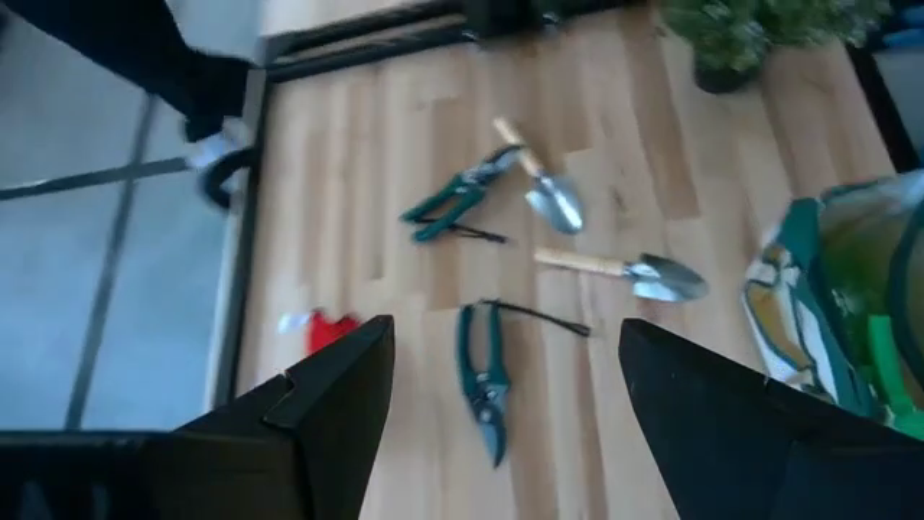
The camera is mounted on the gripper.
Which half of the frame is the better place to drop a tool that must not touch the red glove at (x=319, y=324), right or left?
right
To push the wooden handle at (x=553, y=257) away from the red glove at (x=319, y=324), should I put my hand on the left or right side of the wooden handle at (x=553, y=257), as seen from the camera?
left
